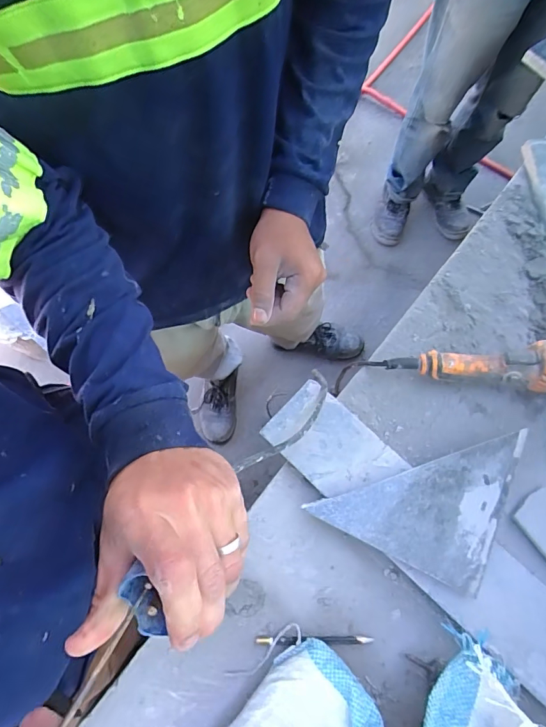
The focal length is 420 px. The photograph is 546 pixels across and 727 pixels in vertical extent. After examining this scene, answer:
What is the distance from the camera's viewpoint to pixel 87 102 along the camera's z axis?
0.288m

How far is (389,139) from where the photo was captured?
1.448 m

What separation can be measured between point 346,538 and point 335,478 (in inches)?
2.78

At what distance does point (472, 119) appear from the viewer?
1089 millimetres

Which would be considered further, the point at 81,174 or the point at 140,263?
the point at 140,263

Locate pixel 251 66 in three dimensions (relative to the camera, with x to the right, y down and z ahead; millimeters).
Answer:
(-15, -214, 302)

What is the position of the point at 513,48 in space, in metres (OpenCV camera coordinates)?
(0.504, -0.663, 0.883)

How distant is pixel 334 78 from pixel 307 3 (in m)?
0.061

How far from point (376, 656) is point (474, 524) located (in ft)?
0.581

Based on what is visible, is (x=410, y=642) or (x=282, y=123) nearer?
(x=282, y=123)

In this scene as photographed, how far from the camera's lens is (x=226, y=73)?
0.965 ft

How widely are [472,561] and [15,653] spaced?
0.413 m

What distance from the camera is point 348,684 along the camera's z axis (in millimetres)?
401

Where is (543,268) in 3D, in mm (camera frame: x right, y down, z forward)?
(369, -129, 573)

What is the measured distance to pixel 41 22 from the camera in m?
0.241

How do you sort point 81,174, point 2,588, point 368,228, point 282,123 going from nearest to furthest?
point 2,588, point 81,174, point 282,123, point 368,228

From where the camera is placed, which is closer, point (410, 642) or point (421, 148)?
point (410, 642)

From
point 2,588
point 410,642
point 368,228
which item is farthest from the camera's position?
point 368,228

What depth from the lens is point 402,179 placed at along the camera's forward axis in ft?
4.232

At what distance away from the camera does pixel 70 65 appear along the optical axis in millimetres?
263

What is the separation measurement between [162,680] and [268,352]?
959 mm

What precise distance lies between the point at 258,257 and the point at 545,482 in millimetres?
419

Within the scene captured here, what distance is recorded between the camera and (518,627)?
438 millimetres
